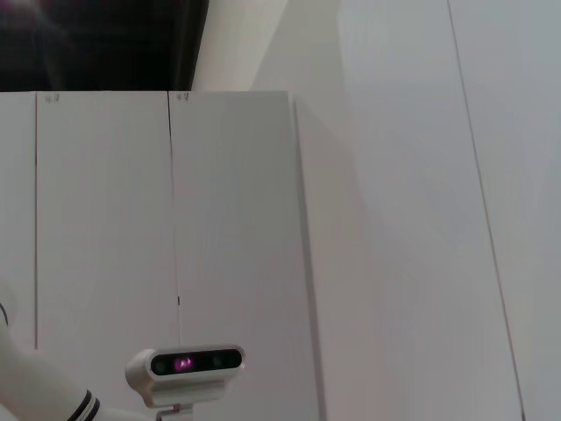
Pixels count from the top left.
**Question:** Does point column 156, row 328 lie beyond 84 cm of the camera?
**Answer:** yep

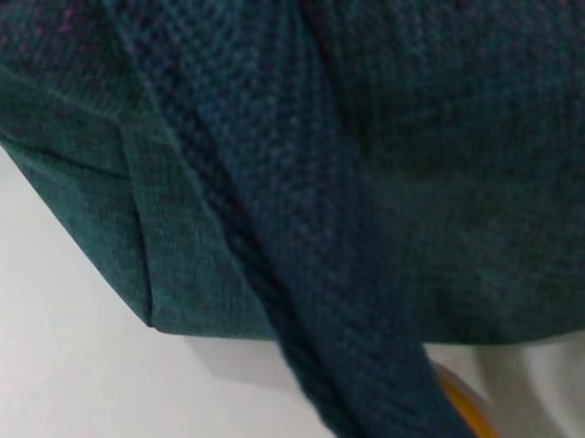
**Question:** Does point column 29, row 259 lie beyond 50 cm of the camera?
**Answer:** nope

